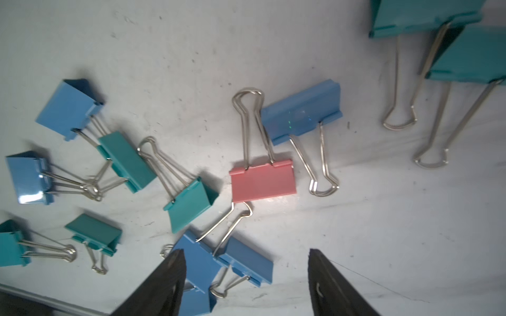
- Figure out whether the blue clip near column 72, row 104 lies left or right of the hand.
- That's left.
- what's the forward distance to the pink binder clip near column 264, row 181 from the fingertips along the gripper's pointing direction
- Looks like 0.054 m.
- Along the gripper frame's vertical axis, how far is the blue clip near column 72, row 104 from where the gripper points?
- Move 0.060 m up.
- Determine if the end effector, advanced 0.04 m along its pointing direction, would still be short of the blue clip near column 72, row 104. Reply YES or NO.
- YES.
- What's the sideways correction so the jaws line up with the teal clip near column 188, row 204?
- Just about 0.052 m left.
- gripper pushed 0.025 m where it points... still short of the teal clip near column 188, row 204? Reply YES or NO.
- YES.
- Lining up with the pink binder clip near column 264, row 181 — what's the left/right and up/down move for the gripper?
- Shift it 0.013 m right and 0.010 m up.
